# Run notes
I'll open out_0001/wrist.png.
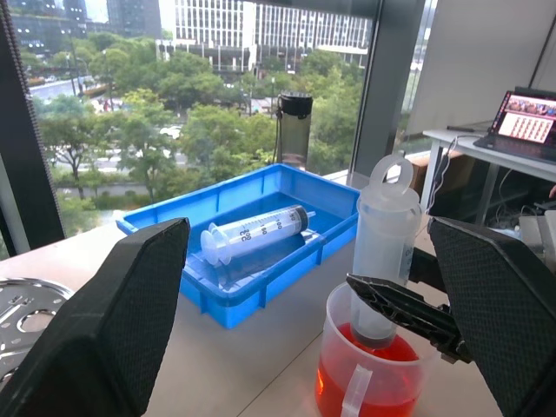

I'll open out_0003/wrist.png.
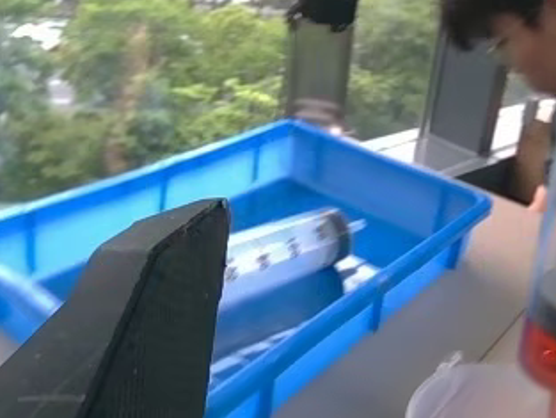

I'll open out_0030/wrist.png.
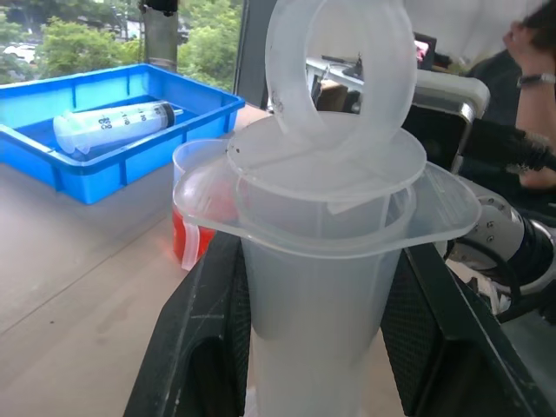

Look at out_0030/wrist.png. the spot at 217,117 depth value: 52 cm
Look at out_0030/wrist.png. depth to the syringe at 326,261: 6 cm
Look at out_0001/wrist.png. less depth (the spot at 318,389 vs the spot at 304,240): the spot at 318,389
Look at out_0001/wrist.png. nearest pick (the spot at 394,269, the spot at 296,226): the spot at 394,269
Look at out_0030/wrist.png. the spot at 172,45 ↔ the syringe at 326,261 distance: 66 cm
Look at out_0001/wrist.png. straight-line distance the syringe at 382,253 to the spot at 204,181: 87 cm
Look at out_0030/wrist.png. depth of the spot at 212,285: 7 cm
